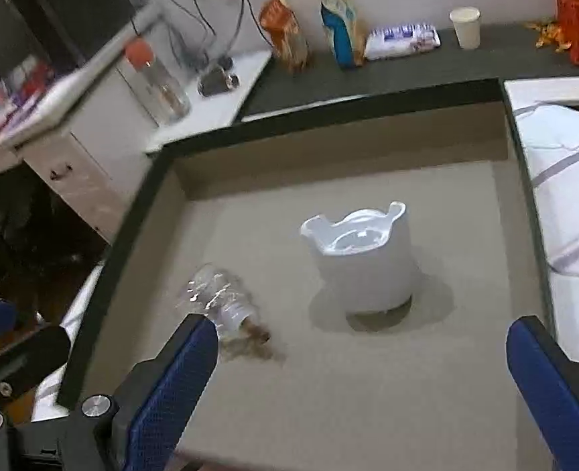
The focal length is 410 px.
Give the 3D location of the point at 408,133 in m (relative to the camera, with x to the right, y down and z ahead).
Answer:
(0.082, -0.071, 0.275)

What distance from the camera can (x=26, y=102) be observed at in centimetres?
109.3

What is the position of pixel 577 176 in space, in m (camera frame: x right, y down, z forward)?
(0.185, -0.037, 0.219)

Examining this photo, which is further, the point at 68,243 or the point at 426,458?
the point at 68,243

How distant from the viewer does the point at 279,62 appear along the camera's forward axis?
1.162m

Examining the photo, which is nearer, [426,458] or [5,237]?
[426,458]

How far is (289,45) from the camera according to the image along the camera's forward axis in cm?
103.3

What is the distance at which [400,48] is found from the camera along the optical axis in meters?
0.927

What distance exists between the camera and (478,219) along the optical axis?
0.236 metres

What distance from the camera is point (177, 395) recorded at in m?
0.092

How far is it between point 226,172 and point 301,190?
0.238 ft

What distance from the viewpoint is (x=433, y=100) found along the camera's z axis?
0.252 metres

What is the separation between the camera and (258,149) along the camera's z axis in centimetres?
32.3

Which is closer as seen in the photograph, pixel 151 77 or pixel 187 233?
pixel 187 233

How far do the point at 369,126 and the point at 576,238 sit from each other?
6.27 inches

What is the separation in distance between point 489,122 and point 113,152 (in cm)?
100.8

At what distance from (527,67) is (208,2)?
902mm
